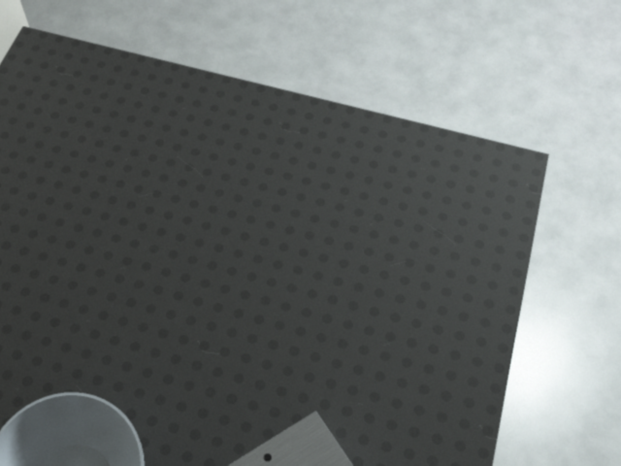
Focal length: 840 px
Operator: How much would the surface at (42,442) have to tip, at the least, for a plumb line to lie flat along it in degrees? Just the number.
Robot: 51
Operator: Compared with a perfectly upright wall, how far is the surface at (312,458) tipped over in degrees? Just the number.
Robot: 90
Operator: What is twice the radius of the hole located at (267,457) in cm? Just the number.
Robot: 0.8
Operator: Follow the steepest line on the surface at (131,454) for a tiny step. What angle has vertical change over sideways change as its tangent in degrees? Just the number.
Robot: 53
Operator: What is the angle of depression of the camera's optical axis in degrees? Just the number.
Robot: 60
